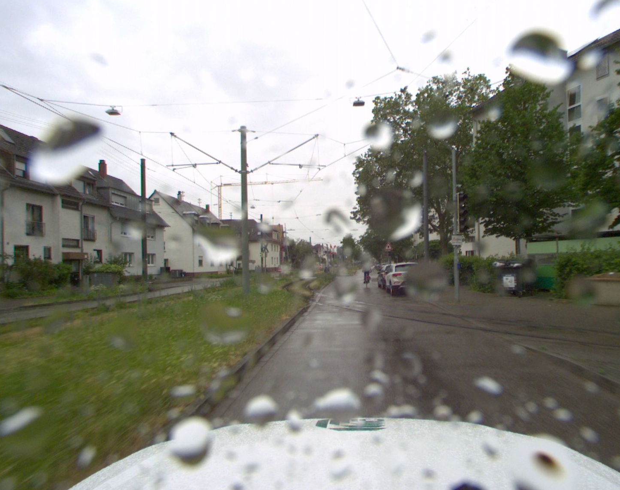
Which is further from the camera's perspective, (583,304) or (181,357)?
(583,304)

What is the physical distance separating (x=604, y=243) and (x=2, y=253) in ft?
104

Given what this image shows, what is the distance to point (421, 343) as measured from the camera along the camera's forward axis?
7.62m

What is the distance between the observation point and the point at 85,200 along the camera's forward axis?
114 ft

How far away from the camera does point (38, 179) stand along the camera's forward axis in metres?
30.9

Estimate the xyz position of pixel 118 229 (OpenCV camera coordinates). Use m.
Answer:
(-17.16, -1.30, 39.72)

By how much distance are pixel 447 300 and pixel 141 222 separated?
1172 inches

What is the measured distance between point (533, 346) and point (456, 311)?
17.9 feet

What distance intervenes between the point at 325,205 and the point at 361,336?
4826 cm

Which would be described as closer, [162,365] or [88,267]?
[162,365]

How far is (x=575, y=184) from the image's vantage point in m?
16.4

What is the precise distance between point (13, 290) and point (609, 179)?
94.8 ft

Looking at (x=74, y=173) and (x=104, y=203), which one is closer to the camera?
(x=74, y=173)

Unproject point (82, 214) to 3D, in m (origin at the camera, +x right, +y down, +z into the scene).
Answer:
(-17.77, -2.35, 34.88)

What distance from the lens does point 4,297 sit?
24129mm

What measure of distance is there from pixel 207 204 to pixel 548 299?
67.0 m

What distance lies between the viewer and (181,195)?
209 ft

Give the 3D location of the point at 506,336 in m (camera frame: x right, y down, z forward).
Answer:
(3.91, 1.78, 7.89)

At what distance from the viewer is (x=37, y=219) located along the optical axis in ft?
98.9

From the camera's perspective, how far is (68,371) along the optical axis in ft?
16.8

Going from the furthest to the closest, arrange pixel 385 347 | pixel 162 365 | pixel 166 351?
pixel 385 347, pixel 166 351, pixel 162 365

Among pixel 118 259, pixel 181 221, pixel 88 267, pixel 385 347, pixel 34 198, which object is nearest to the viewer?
pixel 385 347

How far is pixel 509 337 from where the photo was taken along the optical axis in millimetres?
7856
